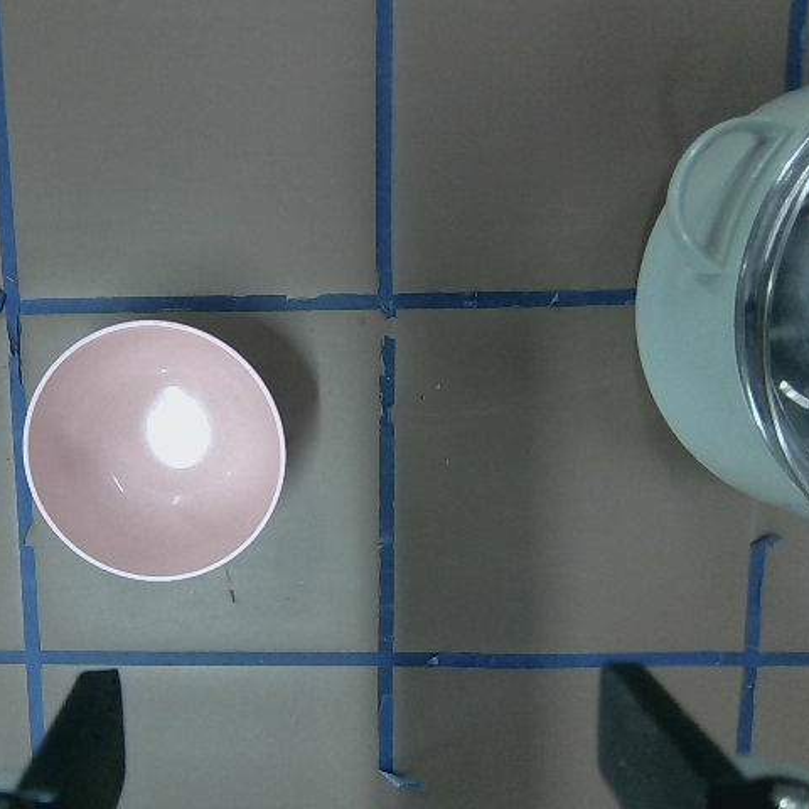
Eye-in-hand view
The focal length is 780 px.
Question: Would you say the pink bowl at (152, 428) is wider than 10 cm? True or false?
Answer: True.

